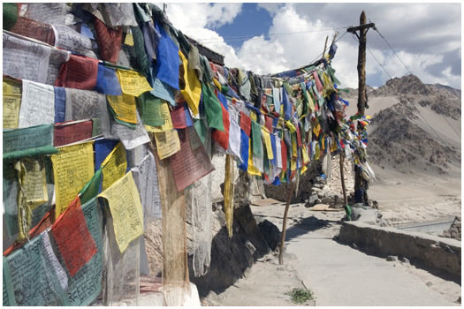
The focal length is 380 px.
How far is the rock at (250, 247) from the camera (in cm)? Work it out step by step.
Endpoints: (246, 241), (254, 252)
Actual size ≈ 24.1 cm
Size in the image = sqrt((254 - 246)^2 + (252 - 241)^2) = 14 px
Depth = focal length * actual size / size in the image = 380 * 24.1 / 14 = 654.1 cm
